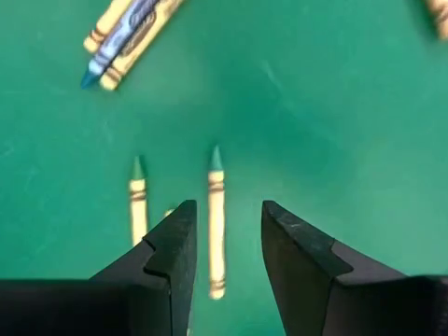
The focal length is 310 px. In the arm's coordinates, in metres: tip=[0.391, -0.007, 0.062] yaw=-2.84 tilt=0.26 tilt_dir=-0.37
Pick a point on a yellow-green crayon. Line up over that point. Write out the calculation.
Yellow-green crayon: pixel (217, 173)
Spot straight below the gripper: (247, 178)
Error right in the picture ≈ -0.016 m
Error up in the picture ≈ 0.003 m
Picture right, in the arm's axes = (cos(yaw), sin(yaw)) = (cos(-2.84), sin(-2.84)) = (-0.955, -0.297)
Picture up, in the arm's axes = (-sin(yaw), cos(yaw)) = (0.297, -0.955)
Move = error right × picture right + error up × picture up = -0.016 × (-0.955, -0.297) + 0.003 × (0.297, -0.955) = (0.016, 0.002) m
New position = tip + move = (0.391, -0.007) + (0.016, 0.002) = (0.407, -0.005) m
Distance to move = √(0.016² + 0.002²) = 0.016 m
Lined up to begin with (within 0.02 m)? 0.016 < 0.02, so yes
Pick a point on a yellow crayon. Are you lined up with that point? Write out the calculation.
Yellow crayon: pixel (155, 21)
Spot straight below the gripper: (247, 178)
Error right in the picture ≈ -0.047 m
Error up in the picture ≈ 0.081 m
Picture right, in the arm's axes = (cos(yaw), sin(yaw)) = (cos(-2.84), sin(-2.84)) = (-0.955, -0.297)
Picture up, in the arm's axes = (-sin(yaw), cos(yaw)) = (0.297, -0.955)
Move = error right × picture right + error up × picture up = -0.047 × (-0.955, -0.297) + 0.081 × (0.297, -0.955) = (0.069, -0.063) m
New position = tip + move = (0.391, -0.007) + (0.069, -0.063) = (0.460, -0.070) m
Distance to move = √(0.069² + (-0.063)²) = 0.093 m
Lined up (within 0.02 m)? 0.093 ≥ 0.02, so no
